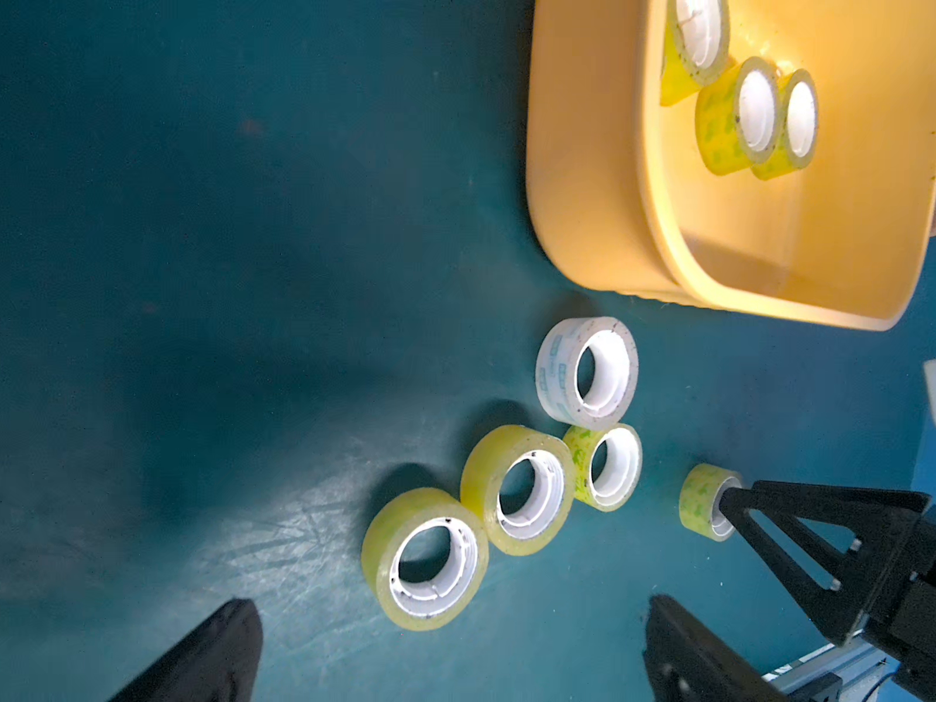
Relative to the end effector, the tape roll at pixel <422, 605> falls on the left.
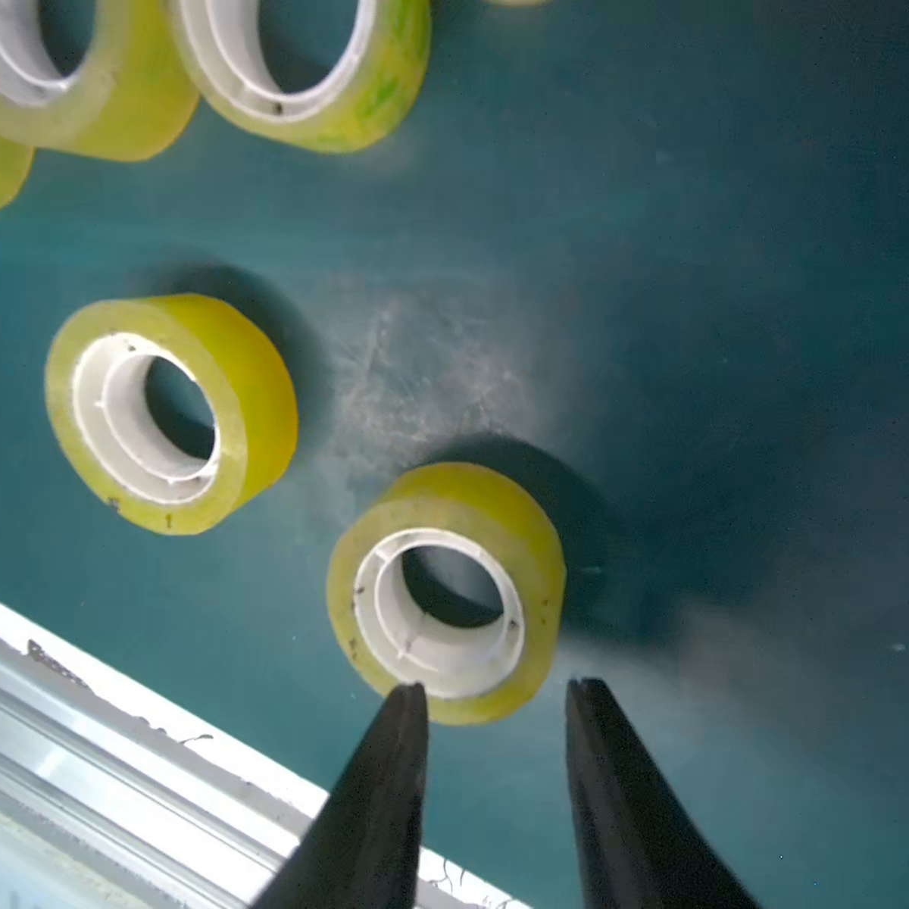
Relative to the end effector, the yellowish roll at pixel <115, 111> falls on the left.
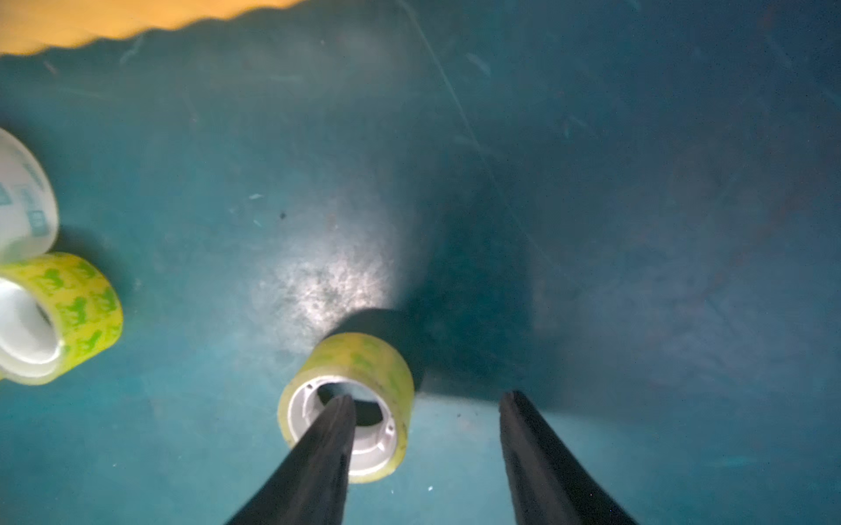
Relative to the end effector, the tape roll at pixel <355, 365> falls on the left.
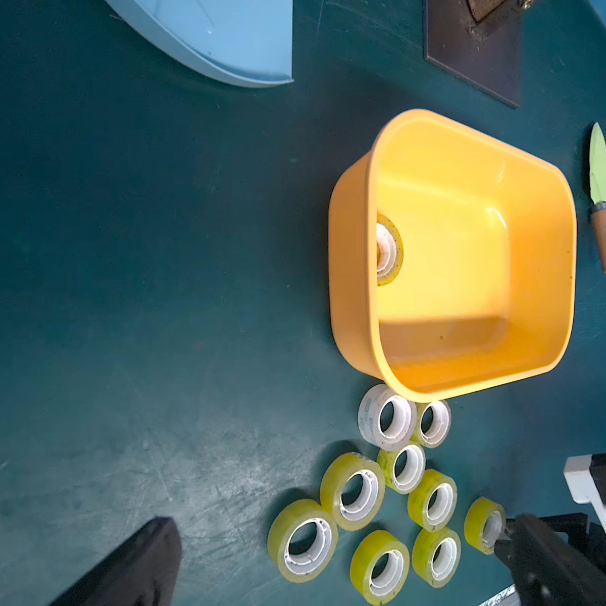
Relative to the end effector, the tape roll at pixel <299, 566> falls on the left.
